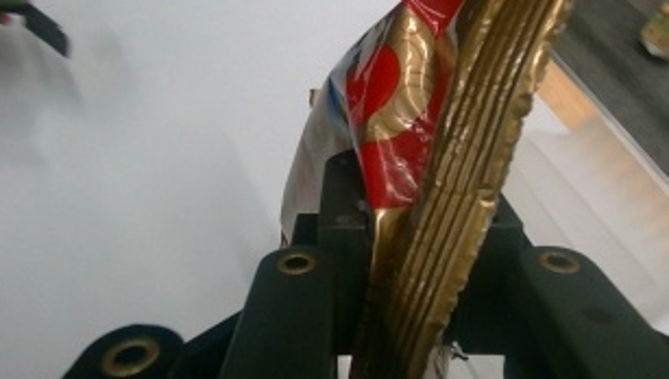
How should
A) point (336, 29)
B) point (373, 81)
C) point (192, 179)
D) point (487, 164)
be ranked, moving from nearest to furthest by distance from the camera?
point (487, 164) < point (373, 81) < point (192, 179) < point (336, 29)

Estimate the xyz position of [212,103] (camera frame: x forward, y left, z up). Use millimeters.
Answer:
(414, 106, 75)

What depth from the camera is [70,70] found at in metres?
0.420

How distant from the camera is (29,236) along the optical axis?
1.172 feet

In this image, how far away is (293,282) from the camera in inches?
2.75

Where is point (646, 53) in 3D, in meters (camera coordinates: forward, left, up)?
(1.336, -0.930, 0.406)

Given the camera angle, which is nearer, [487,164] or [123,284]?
[487,164]

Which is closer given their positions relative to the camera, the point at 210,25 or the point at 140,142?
the point at 140,142

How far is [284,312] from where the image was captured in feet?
0.209

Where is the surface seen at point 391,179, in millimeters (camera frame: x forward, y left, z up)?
(82, -10, 2)

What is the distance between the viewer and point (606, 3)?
141.3 centimetres

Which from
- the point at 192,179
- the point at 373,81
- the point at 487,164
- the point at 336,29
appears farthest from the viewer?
the point at 336,29

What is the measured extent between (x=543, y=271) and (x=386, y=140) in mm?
33

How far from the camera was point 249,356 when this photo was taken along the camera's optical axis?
0.056 m

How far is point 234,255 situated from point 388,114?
0.962 ft

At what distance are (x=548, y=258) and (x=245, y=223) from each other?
1.026 ft

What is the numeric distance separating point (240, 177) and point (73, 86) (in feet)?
0.566

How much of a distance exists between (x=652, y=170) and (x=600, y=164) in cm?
3.3

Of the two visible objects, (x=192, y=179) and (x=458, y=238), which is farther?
(x=192, y=179)

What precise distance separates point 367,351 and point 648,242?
304 millimetres

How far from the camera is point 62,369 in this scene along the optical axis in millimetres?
322

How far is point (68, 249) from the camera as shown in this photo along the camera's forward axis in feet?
1.165

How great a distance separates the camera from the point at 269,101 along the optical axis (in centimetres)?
41.8
